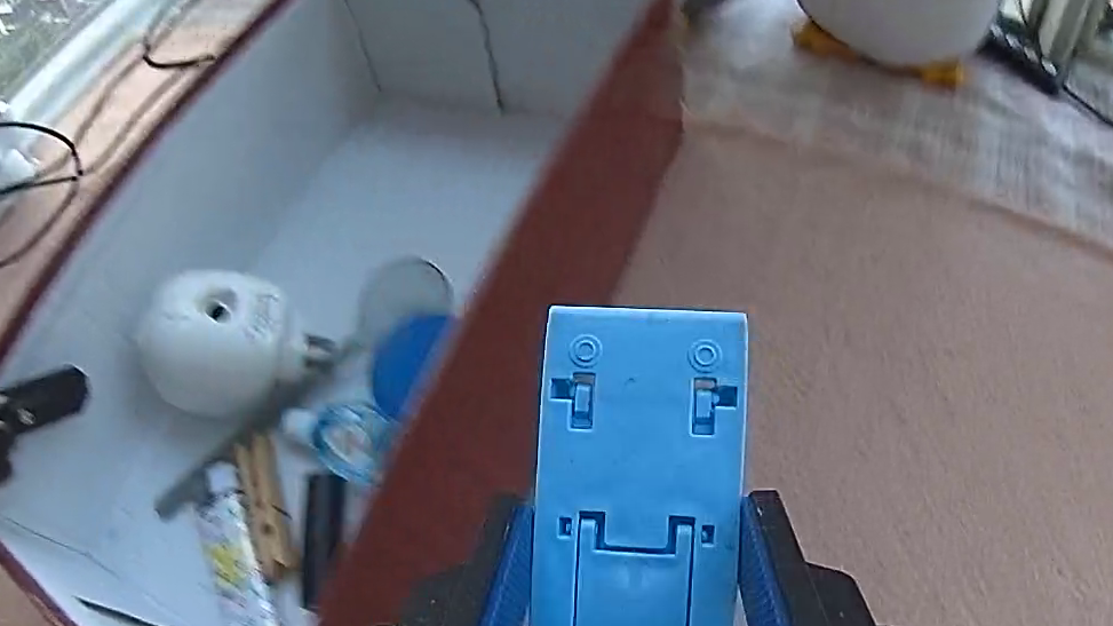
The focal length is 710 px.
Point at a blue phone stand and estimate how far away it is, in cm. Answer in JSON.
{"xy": [642, 509], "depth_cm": 11.0}
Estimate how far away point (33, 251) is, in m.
0.349
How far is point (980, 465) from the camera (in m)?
0.249
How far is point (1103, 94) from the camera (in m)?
0.362
